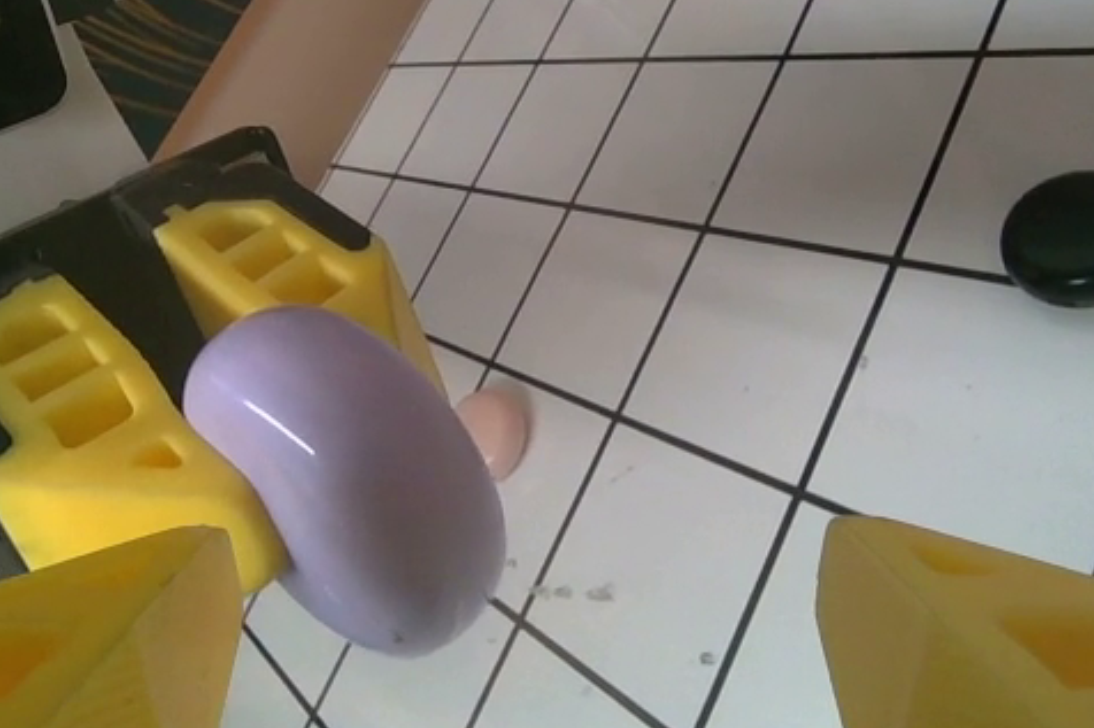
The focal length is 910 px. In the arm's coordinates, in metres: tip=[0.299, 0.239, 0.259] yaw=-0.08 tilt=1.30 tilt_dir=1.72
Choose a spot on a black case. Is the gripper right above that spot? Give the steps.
Black case: pixel (1083, 237)
Where the gripper would land: below the picture
Offset right in the picture ≈ 0.059 m
Offset up in the picture ≈ 0.163 m
Picture right, in the arm's axes = (cos(yaw), sin(yaw)) = (cos(-0.08), sin(-0.08)) = (0.997, -0.080)
Picture up, in the arm's axes = (-sin(yaw), cos(yaw)) = (0.080, 0.997)
Move = offset right × picture right + offset up × picture up = 0.059 × (0.997, -0.080) + 0.163 × (0.080, 0.997) = (0.072, 0.158) m
Target = tip + move = (0.299, 0.239) + (0.072, 0.158) = (0.371, 0.397) m
Length of the move = √(0.072² + 0.158²) = 0.174 m
Lined up (within 0.02 m)? 0.174 ≥ 0.02, so no
